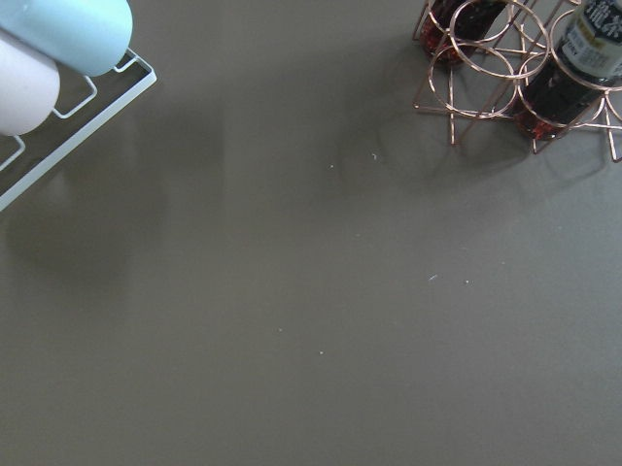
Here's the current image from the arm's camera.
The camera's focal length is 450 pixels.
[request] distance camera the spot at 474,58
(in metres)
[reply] 0.513
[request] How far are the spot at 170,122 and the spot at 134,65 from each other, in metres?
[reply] 0.079
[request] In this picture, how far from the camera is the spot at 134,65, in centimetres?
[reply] 47.8
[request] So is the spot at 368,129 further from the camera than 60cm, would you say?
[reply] no
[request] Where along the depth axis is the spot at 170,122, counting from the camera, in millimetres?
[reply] 464
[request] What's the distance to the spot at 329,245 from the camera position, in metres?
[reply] 0.435
